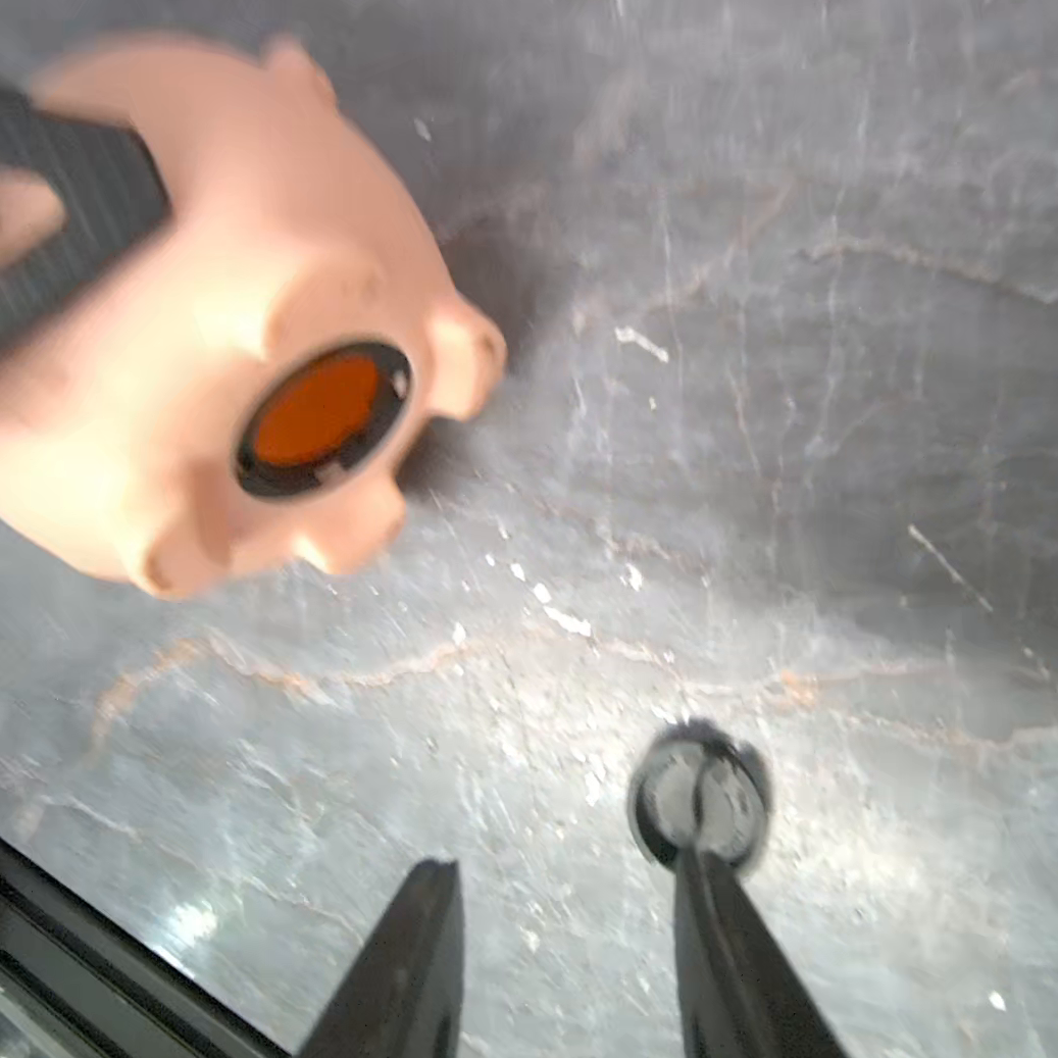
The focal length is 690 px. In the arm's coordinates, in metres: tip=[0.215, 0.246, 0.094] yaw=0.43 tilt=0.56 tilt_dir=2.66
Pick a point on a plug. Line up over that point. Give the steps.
Plug: at (700, 789)
Where the gripper would land: (711, 698)
Error right in the image ≈ -0.002 m
Error up in the image ≈ -0.022 m
Image right, in the arm's axes = (cos(yaw), sin(yaw)) = (cos(0.43), sin(0.43)) = (0.909, 0.417)
Image up, in the arm's axes = (-sin(yaw), cos(yaw)) = (-0.417, 0.909)
Move = error right × image right + error up × image up = -0.002 × (0.909, 0.417) + (-0.022) × (-0.417, 0.909) = (0.007, -0.021) m
New position = tip + move = (0.215, 0.246) + (0.007, -0.021) = (0.222, 0.225) m
Distance to move = √(0.007² + (-0.021)²) = 0.022 m
Lined up before moving (within 0.02 m)? 0.022 ≥ 0.02, so no
